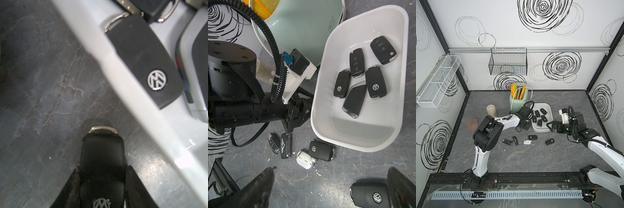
Operator: Measure the loose key at 367,196 to point 289,23, straight line. No need to be exact.
Robot: Around 0.34 m.
Operator: Work out how far the loose key at 367,196 is from the camera's viewpoint. No need to be exact.
Robot: Around 0.18 m.
Operator: Depth reading at point 410,99? No need to be exact.
Robot: Around 0.18 m.
Operator: Tell me if point 225,168 is nearer to the camera than 0.37 m.
Robot: No.
Operator: How far do you reckon point 240,180 is from point 236,42? No need to be exact.
Robot: Around 0.63 m.
Operator: Where along the depth axis is point 240,180, counting from the camera? No need to be exact.
Robot: Around 0.49 m.
Operator: Find the depth of point 337,39. No need to be exact.
Robot: Around 0.28 m.
Operator: Which of these two is further from the camera: point 289,23, point 236,42?
Robot: Point 236,42.
